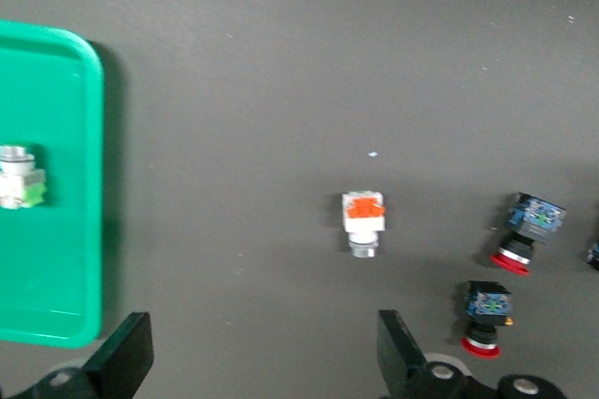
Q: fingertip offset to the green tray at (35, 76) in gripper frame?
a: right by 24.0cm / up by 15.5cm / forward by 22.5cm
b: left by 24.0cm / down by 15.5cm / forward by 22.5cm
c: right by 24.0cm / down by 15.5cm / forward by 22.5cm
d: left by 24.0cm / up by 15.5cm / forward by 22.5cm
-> d
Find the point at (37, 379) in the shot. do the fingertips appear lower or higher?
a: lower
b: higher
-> b
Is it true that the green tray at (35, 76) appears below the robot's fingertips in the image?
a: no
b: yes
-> a
